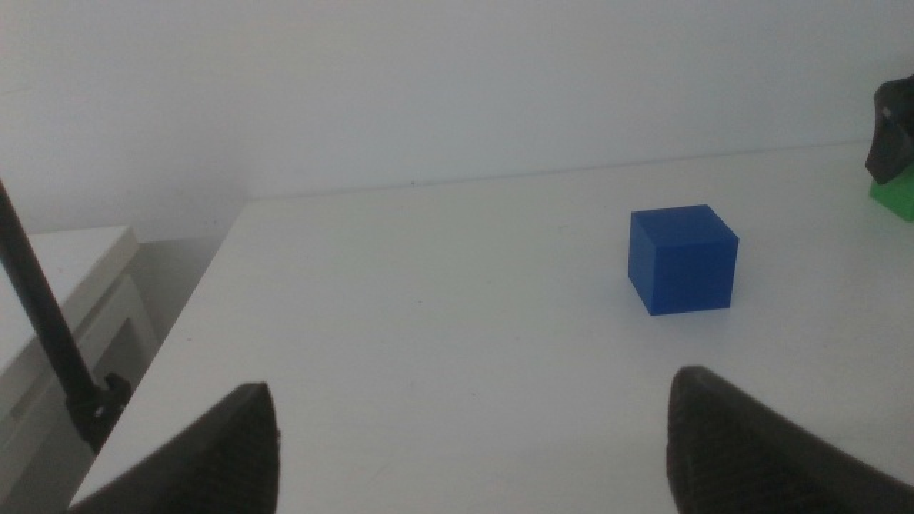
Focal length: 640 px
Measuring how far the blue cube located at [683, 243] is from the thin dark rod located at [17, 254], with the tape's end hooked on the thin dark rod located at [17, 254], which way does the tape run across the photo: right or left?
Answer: right
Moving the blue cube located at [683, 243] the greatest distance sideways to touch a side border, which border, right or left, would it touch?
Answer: left
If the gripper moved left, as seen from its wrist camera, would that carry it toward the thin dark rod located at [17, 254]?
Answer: yes
